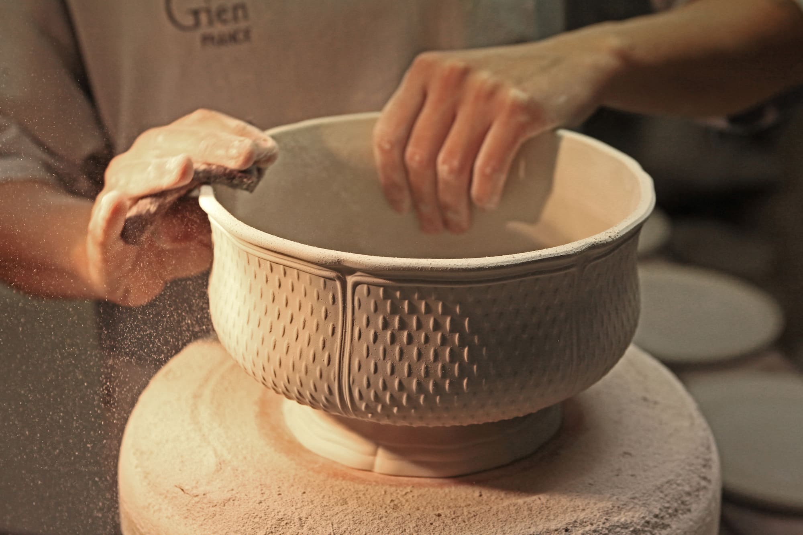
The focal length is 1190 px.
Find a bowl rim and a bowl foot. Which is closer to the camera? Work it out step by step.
Bowl rim: pixel (426, 263), depth ≈ 56.6 cm
Bowl foot: pixel (419, 442), depth ≈ 65.8 cm
Comparison: 56.6 < 65.8
Answer: bowl rim
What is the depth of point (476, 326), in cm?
58.8
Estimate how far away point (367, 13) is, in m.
0.91
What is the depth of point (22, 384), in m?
0.61
